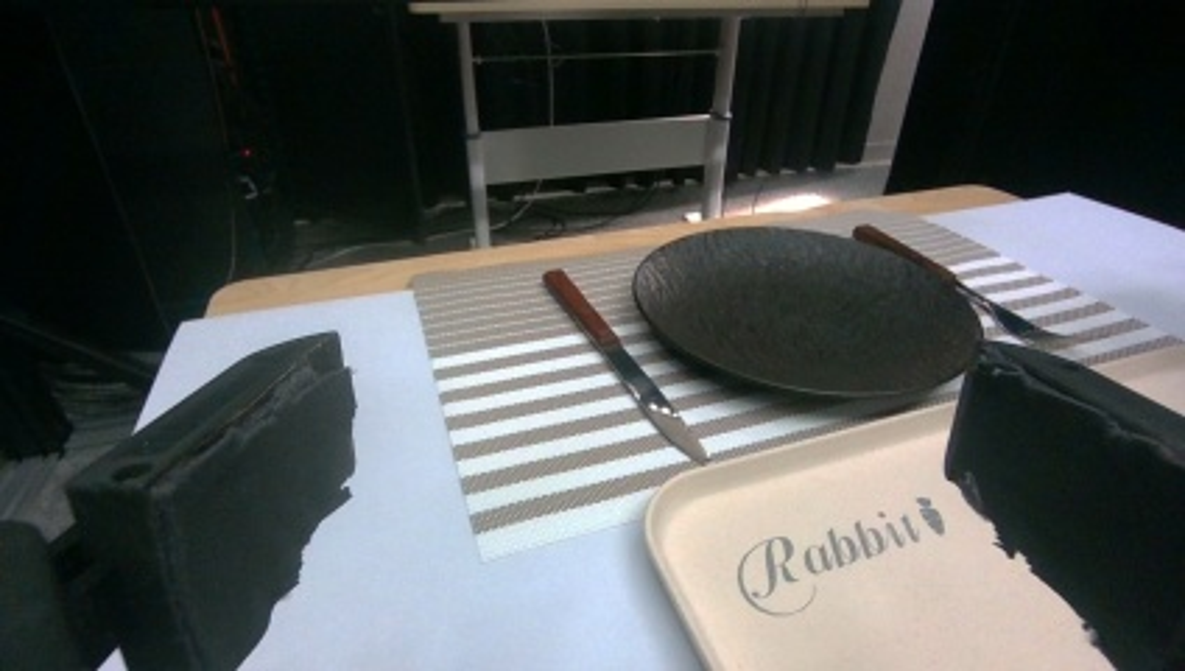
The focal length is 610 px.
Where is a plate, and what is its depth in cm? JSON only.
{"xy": [795, 308], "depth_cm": 39.3}
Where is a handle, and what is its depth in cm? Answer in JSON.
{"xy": [565, 292], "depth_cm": 41.0}
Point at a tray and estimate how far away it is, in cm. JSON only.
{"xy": [834, 566], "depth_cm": 23.7}
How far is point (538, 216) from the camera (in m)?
2.16
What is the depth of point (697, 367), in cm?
35.2
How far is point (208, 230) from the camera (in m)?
1.26
